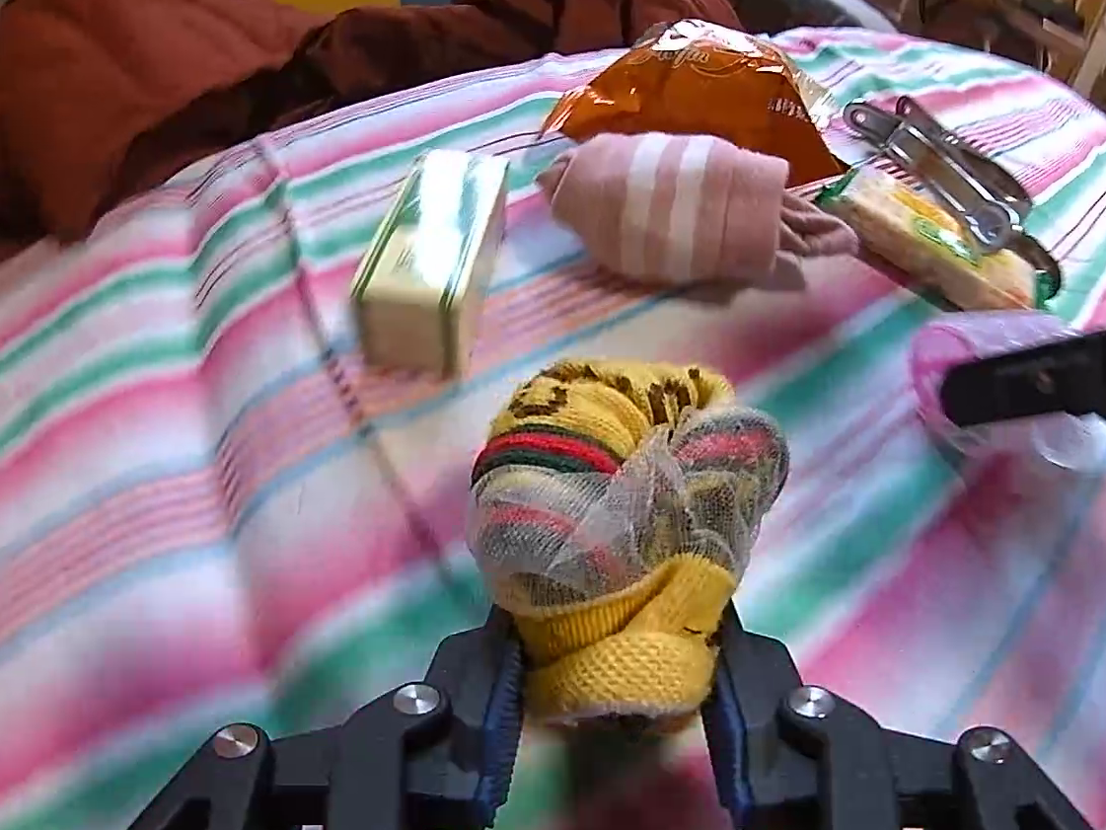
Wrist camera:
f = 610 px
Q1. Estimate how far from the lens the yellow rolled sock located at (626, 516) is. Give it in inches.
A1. 3.6in

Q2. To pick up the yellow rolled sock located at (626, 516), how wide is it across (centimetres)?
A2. 4.7cm

